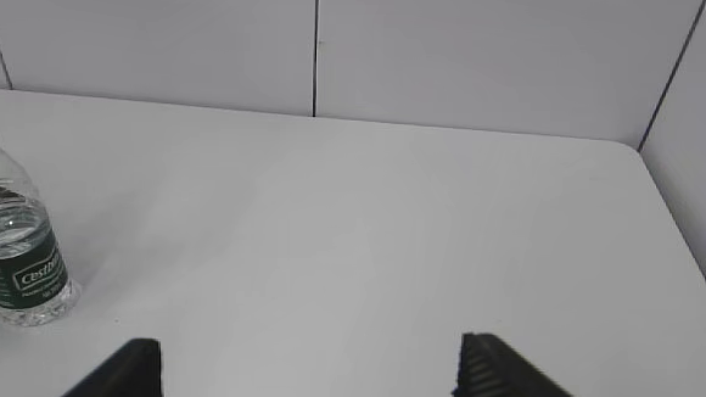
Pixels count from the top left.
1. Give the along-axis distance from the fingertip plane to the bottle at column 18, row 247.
300mm in the pointing direction.
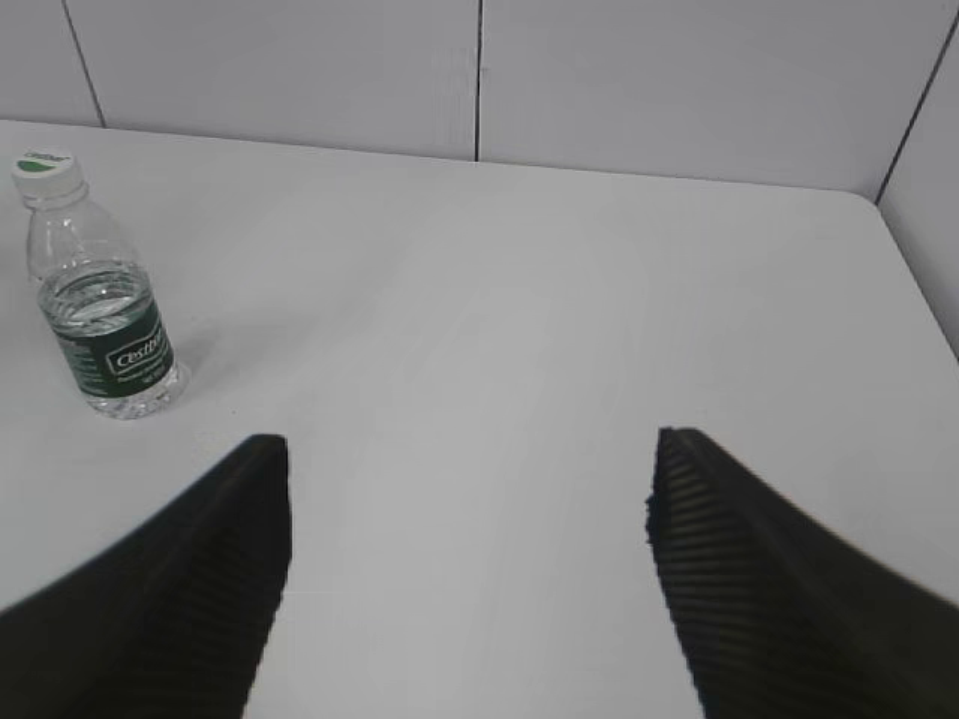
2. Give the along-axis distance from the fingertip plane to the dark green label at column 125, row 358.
304mm in the pointing direction.
